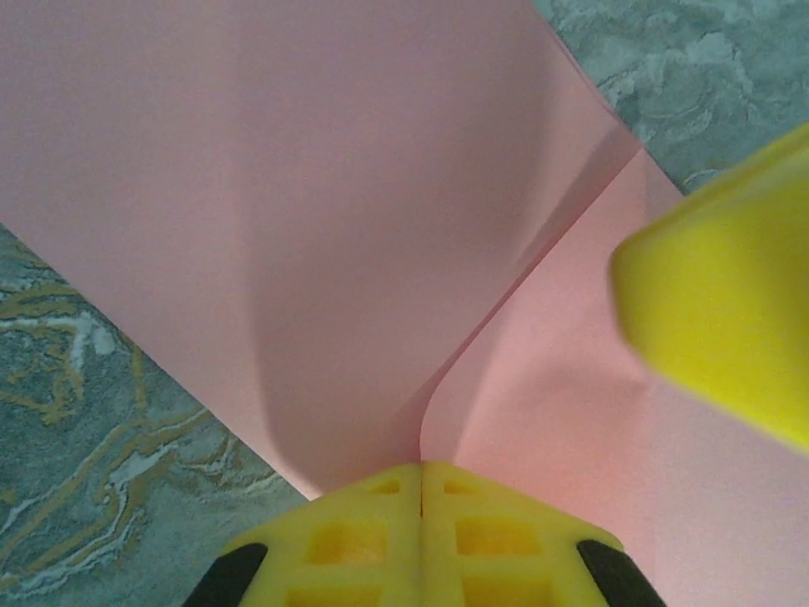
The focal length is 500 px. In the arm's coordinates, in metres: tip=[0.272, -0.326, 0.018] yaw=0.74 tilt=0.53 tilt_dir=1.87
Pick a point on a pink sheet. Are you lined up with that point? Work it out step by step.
Pink sheet: at (349, 211)
Going straight down, the gripper lands at: (415, 487)
Gap right in the picture: about -0.013 m
Gap up in the picture: about 0.052 m
Picture right, in the arm's axes = (cos(yaw), sin(yaw)) = (cos(0.74), sin(0.74)) = (0.738, 0.674)
Picture up, in the arm's axes = (-sin(yaw), cos(yaw)) = (-0.674, 0.738)
Move = gap right * picture right + gap up * picture up = -0.013 * (0.738, 0.674) + 0.052 * (-0.674, 0.738) = (-0.045, 0.030) m
New position = tip + move = (0.272, -0.326) + (-0.045, 0.030) = (0.227, -0.296) m
Distance to move = sqrt((-0.045)^2 + 0.030^2) = 0.054 m
Lined up (within 0.02 m)? 0.054 >= 0.02, so no
